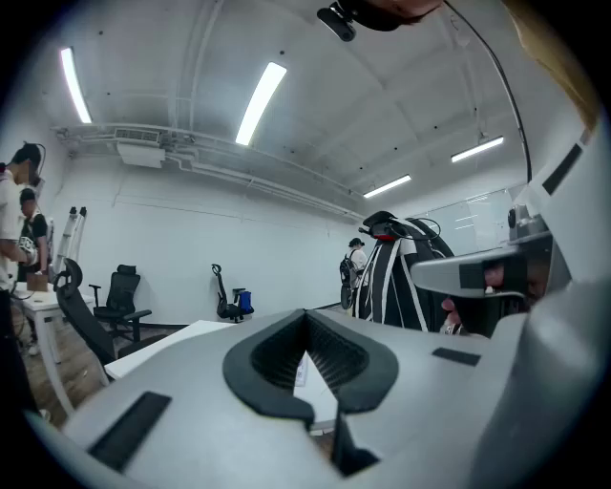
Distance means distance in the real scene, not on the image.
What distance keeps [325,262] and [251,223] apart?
6.982ft

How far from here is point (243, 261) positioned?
2.598 m

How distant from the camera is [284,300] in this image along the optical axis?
9.581 feet

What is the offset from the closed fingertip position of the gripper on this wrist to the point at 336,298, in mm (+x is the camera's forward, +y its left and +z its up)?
(3708, -890, -1521)

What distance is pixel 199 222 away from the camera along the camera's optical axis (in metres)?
2.222

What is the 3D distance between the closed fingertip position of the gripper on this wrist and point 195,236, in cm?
278.6

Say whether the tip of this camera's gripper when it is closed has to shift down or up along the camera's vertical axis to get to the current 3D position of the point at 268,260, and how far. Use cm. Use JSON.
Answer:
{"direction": "down", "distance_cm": 31.8}

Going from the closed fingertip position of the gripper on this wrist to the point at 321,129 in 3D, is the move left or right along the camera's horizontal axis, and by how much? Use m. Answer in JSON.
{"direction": "right", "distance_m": 0.331}

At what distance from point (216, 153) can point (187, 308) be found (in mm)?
2880

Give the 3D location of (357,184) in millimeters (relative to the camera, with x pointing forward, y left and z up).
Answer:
(4023, -1601, 1740)

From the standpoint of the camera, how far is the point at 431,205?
298.7 centimetres

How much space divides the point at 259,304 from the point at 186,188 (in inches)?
102.61

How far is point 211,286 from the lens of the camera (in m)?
2.152

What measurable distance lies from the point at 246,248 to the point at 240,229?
0.399 metres

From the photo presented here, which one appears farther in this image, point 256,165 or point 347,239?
point 347,239

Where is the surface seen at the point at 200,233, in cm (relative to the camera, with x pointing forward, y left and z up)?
(220.1, 183.4, 15.5)

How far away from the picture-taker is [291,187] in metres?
3.383

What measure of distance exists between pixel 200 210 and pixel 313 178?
262.6 centimetres

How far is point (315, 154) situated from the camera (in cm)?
310.9

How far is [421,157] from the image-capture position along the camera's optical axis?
2780 mm

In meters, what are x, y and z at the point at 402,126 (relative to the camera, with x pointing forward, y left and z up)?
(2.163, -2.045, 2.423)

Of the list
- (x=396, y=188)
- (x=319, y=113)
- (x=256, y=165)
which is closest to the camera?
(x=319, y=113)

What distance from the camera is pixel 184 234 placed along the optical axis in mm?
2036

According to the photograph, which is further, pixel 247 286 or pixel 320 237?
pixel 320 237

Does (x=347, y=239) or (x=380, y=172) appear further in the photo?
(x=347, y=239)

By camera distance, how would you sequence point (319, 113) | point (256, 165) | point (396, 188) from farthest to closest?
point (396, 188) → point (256, 165) → point (319, 113)

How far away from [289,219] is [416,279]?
3.410m
